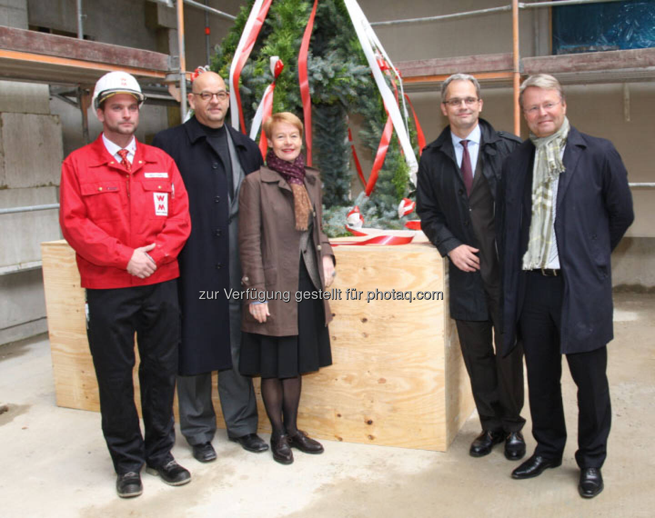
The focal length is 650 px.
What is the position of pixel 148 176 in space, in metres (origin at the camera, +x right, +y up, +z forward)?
(-0.77, 0.35, 2.80)

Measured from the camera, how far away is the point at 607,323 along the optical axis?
8.49 feet

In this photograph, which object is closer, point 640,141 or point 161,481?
point 161,481

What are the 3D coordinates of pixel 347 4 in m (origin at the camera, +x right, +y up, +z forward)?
(0.12, 1.50, 3.83)

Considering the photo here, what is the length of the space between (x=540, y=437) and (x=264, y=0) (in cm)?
288

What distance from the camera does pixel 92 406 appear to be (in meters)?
3.93

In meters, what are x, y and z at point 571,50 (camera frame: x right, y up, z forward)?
(2.46, 2.10, 6.55)

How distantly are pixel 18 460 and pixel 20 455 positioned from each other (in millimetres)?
56

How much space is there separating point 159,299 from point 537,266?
1593 mm

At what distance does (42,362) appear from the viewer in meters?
5.00

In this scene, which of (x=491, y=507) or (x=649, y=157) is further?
(x=649, y=157)

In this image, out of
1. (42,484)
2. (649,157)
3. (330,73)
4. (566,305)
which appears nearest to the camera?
(566,305)

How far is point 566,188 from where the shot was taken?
2.55m

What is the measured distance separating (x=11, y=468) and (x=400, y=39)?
5.64m

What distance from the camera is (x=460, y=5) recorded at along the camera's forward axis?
678cm

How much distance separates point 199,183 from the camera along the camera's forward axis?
3.08 m

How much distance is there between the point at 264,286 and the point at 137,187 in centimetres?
69

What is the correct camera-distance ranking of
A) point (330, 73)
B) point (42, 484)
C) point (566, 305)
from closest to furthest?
1. point (566, 305)
2. point (42, 484)
3. point (330, 73)

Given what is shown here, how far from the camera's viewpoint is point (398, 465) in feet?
10.0

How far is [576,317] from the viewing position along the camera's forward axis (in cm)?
253

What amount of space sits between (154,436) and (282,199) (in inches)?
48.5

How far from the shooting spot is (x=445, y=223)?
10.1 feet

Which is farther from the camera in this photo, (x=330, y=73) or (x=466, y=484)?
(x=330, y=73)
